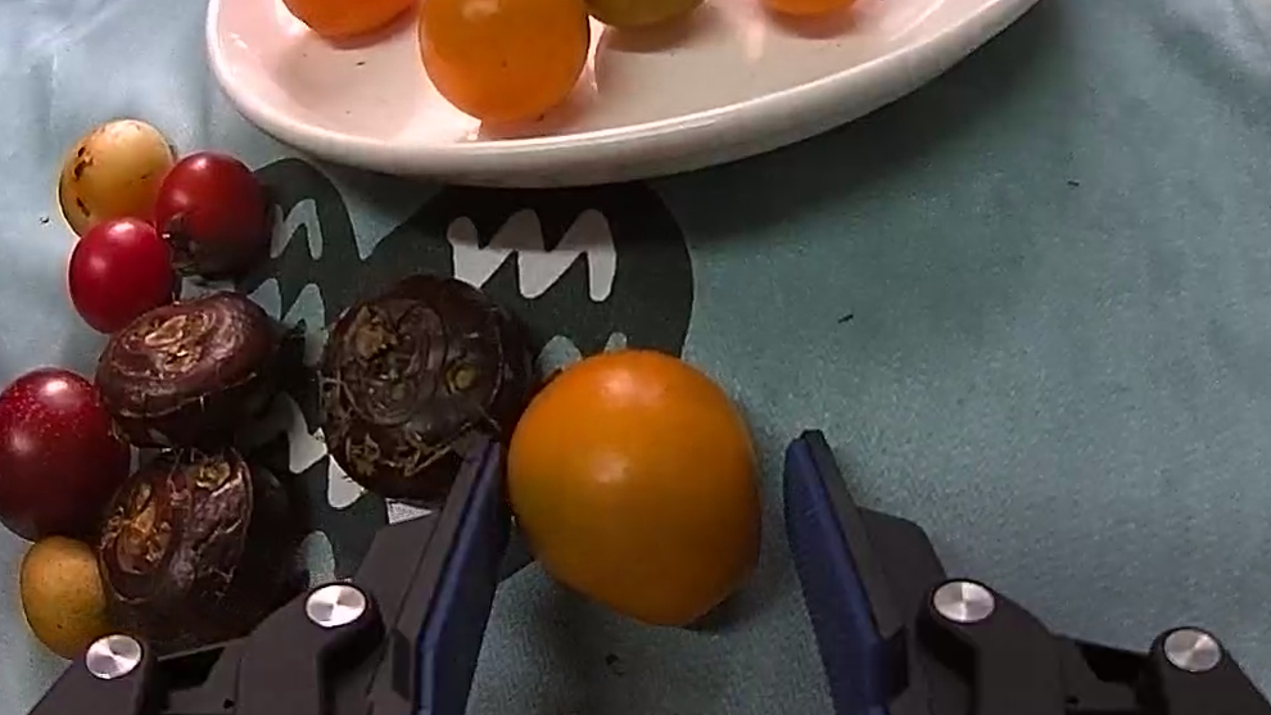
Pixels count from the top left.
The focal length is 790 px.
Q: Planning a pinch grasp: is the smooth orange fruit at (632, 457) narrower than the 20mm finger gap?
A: No.
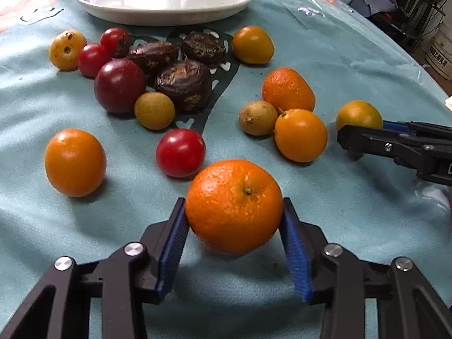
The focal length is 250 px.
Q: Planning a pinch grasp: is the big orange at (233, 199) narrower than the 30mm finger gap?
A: No.
